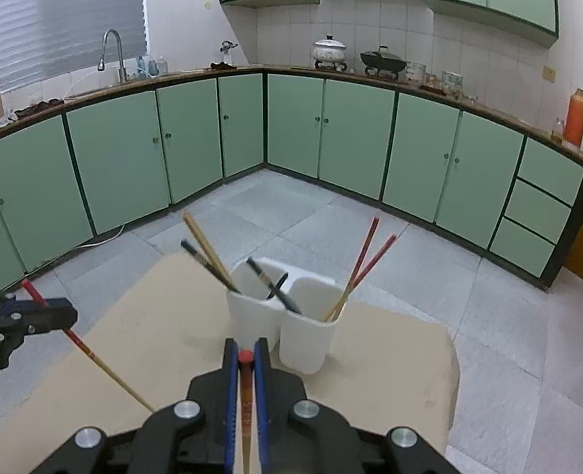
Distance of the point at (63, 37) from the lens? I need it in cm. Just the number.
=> 124.5
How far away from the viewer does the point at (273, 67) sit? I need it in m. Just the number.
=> 1.991
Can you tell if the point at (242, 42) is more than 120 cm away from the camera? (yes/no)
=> Yes.
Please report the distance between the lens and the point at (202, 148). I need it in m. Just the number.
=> 1.835
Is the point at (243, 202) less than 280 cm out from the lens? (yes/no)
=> Yes.
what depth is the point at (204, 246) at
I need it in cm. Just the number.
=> 36.8
